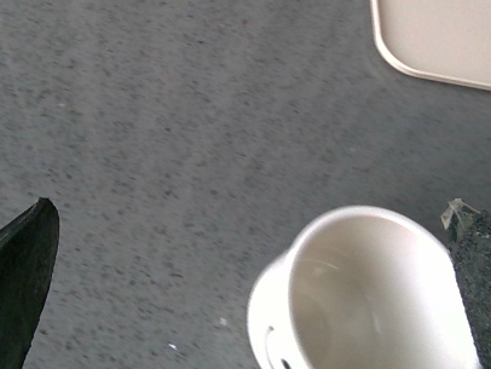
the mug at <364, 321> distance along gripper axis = 4.3 in
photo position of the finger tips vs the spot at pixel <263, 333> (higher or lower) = higher
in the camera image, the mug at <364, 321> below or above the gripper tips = below
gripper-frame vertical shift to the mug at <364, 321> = down 7.1 in
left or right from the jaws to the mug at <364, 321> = right
